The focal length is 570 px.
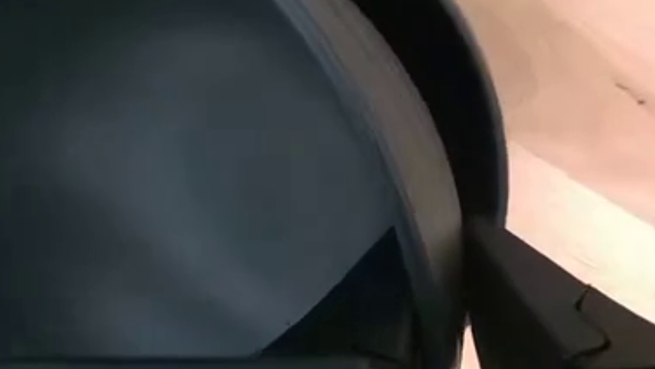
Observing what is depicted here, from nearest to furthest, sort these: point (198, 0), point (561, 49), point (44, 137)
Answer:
1. point (198, 0)
2. point (44, 137)
3. point (561, 49)

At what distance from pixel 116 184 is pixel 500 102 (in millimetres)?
123

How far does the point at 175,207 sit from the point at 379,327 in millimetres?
99

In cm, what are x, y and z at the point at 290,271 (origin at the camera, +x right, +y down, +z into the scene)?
(-0.9, 2.2, 14.7)

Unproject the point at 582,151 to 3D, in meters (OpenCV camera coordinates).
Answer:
(0.088, -0.011, 0.186)

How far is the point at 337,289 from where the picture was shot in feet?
0.246

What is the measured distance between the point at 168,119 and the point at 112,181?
2.3 cm

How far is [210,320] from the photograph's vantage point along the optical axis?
15.4 cm

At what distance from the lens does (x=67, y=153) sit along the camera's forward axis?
15.2 cm

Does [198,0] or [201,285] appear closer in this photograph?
[198,0]

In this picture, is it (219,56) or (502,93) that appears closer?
(219,56)

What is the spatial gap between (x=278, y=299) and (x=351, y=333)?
0.088 m

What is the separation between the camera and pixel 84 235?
0.156m

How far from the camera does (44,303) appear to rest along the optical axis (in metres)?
0.155

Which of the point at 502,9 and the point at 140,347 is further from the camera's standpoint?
the point at 502,9

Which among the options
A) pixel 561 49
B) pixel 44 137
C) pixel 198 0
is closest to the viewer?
pixel 198 0

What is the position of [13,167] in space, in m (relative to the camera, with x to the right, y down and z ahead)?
(-0.077, -0.005, 0.151)

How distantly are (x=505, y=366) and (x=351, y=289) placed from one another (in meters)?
0.026

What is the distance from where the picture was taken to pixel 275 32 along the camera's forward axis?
127 mm

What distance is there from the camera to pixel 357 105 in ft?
0.255

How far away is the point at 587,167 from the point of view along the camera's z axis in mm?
187

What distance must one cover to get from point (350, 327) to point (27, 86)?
4.57 inches

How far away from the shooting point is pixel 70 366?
1.50 inches
